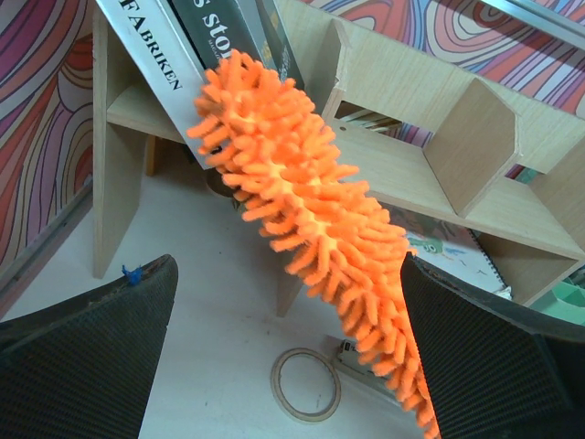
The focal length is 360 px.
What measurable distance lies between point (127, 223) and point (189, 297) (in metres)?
0.145

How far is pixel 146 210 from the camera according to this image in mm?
582

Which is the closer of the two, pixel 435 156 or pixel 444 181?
pixel 444 181

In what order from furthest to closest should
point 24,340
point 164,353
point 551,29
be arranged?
point 551,29, point 164,353, point 24,340

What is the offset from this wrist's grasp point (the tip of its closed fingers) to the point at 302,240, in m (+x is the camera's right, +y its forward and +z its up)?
(0.008, 0.102, 0.003)

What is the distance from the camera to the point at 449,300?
0.339 ft

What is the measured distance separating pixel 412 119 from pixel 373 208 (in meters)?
0.242

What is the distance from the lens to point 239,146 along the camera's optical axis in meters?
0.230

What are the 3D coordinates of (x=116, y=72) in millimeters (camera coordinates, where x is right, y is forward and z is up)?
(-146, 295, 121)

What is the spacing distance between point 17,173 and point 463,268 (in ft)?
2.010

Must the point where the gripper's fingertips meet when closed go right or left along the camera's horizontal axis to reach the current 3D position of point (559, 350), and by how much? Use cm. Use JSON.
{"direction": "right", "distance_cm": 4.8}

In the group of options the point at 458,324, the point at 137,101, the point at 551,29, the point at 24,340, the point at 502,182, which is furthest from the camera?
the point at 551,29

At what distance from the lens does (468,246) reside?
0.564 metres

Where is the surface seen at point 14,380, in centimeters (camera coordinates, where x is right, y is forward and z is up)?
(-4.8, 6.2, -2.8)

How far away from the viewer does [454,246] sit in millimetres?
551

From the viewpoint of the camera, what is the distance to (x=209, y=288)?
0.517m

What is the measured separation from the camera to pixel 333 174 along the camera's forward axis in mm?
263

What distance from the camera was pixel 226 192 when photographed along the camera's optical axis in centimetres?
67.9

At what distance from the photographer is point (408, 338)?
0.262 meters

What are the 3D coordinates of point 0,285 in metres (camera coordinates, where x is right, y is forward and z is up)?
(-0.388, 0.471, -0.088)

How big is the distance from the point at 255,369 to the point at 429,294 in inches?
15.10

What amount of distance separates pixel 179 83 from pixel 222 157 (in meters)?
0.058

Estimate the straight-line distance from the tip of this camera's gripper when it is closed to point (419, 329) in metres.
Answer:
0.056

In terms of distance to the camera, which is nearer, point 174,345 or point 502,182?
point 174,345

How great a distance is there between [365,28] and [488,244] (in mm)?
397

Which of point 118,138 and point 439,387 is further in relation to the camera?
point 118,138

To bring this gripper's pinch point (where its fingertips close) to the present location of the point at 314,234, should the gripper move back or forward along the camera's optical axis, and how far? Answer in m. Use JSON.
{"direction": "forward", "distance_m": 0.099}
